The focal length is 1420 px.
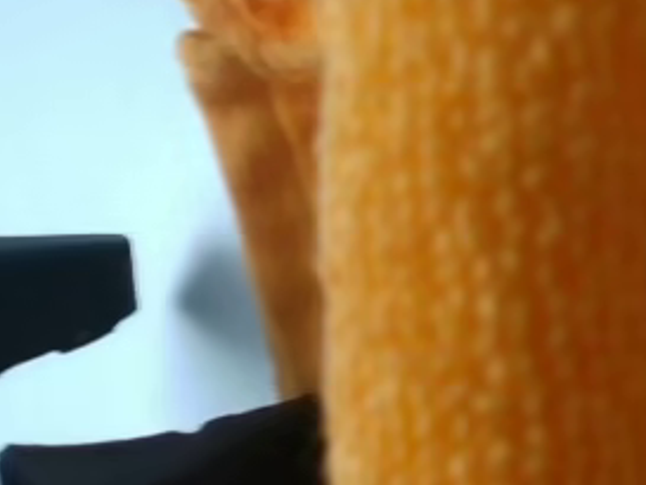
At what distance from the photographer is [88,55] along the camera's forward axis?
0.374 metres

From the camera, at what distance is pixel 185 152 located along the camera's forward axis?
0.341 m

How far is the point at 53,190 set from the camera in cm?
38.9

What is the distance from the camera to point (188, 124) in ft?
1.114

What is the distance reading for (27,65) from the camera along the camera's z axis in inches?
15.72

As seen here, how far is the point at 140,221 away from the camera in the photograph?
1.166 ft

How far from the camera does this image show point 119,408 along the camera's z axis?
364mm

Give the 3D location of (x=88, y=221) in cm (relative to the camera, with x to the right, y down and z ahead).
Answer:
(-5.9, -0.5, 37.5)

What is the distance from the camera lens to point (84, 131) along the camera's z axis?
14.82 inches

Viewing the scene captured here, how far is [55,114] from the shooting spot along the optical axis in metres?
0.387
